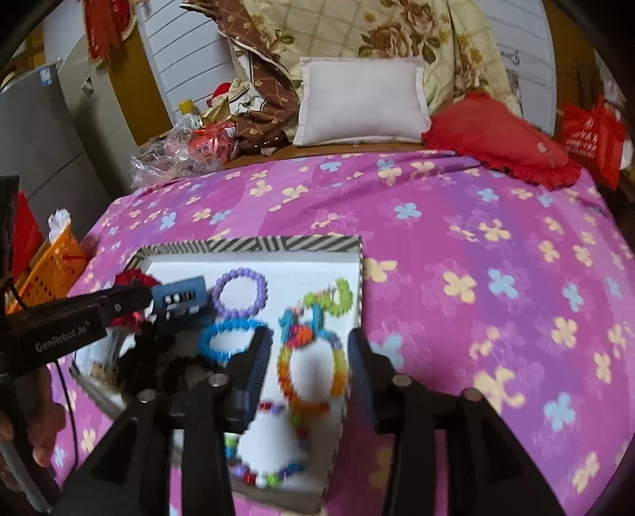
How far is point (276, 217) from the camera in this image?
12.54 inches

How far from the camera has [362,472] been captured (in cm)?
11.8

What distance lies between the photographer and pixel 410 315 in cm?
19.4

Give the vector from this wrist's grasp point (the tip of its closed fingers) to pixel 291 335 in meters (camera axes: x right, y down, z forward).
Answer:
(-0.013, 0.016, 0.067)

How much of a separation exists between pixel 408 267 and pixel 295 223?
155 millimetres

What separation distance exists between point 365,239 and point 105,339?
0.339 meters

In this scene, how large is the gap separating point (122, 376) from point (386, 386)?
9.14 inches

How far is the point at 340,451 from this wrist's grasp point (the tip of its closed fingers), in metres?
0.091

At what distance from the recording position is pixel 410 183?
1.086 ft

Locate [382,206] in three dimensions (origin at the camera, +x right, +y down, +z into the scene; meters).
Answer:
(0.103, -0.088, 0.308)

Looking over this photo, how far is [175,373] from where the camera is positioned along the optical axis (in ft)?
0.606

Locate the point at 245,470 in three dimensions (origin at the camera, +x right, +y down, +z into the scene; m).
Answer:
(-0.044, 0.145, 0.128)

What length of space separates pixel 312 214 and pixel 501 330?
0.261 meters

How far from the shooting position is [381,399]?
7.1 cm

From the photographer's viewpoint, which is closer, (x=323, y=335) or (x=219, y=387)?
(x=219, y=387)

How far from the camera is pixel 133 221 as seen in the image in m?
0.512

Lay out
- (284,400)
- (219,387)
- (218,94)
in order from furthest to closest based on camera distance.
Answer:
(218,94) > (284,400) > (219,387)

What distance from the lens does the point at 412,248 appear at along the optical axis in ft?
0.807

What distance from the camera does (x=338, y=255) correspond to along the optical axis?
242mm

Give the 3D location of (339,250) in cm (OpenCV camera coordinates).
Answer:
(3.2, -2.1, 23.7)

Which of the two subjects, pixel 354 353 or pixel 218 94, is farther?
pixel 218 94

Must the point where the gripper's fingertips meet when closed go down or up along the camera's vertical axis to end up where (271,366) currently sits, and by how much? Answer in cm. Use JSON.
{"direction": "down", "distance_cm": 4.2}

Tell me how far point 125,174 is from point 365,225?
171.2 centimetres

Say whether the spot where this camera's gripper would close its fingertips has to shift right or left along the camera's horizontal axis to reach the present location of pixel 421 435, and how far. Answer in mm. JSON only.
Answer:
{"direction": "right", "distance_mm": 31}

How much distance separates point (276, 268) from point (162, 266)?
0.194 metres

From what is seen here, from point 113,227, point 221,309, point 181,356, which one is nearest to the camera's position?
point 181,356

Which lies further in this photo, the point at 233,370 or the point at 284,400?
the point at 284,400
